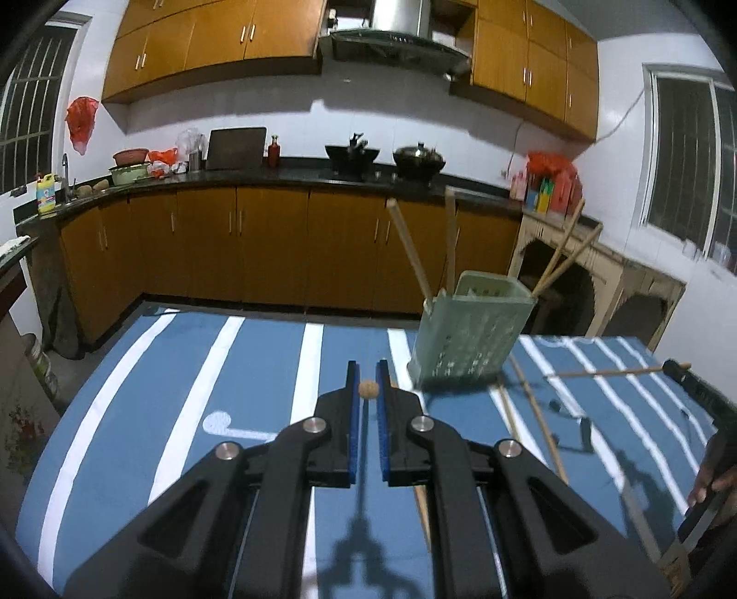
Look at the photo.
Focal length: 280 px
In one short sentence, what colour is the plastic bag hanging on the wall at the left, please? The hanging plastic bag is red.
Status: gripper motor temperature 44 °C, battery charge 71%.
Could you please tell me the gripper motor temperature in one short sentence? The gripper motor temperature is 44 °C.
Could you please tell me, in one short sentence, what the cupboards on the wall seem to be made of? The cupboards seem to be made of wood.
How far do you reckon the point at (292, 249) is from the blue striped tablecloth @ (258, 369)? Roughly is fine. about 1.2 m
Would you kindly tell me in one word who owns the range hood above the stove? Unknown
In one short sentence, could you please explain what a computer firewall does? A firewall monitors network traffic and blocks connections that its rules do not allow.
